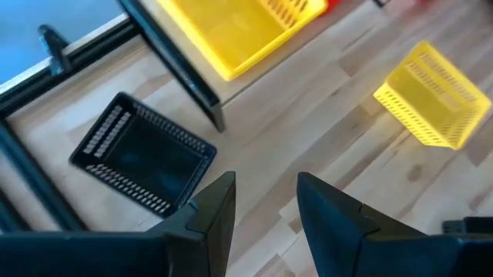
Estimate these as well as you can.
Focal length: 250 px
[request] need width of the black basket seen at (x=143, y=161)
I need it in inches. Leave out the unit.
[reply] 6.2
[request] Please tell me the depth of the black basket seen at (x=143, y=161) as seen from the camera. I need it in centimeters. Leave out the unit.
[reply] 37.1
